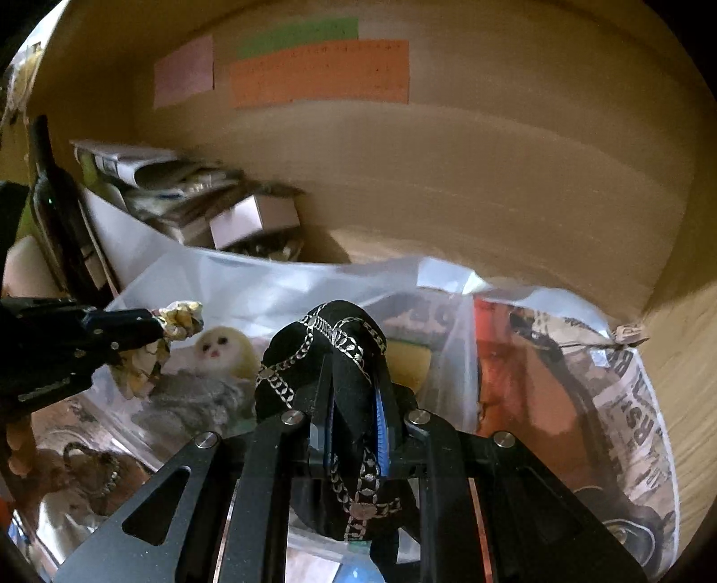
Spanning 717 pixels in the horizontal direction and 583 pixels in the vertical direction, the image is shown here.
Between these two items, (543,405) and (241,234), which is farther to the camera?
(241,234)

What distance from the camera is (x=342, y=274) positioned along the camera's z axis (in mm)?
243

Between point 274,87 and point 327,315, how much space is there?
24.9 centimetres

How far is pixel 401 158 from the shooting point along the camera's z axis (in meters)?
0.23

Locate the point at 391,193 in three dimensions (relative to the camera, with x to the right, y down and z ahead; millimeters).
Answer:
(38, -100, 254)

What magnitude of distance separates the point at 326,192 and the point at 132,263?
0.23m

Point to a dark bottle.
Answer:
(54, 211)

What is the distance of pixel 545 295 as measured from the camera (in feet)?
0.79

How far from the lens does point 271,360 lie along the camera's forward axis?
154 millimetres

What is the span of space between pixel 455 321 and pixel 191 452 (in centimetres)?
17.2

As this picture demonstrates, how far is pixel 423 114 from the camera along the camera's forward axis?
0.20m

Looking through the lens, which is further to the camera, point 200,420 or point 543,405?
point 543,405

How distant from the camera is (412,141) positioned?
21.5 centimetres

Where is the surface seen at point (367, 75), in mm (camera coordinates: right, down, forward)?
(13, -197, 188)

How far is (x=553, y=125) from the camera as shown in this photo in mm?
150

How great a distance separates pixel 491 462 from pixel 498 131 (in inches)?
9.25

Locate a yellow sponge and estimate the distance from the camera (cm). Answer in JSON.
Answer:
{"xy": [408, 357], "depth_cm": 17.7}

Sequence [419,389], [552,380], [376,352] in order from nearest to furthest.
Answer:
[376,352] < [419,389] < [552,380]

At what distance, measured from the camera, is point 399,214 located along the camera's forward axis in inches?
10.35

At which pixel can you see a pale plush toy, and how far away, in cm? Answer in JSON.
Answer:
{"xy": [220, 348], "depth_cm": 17.5}

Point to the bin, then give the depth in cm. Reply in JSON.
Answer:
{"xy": [269, 278], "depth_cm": 24.6}
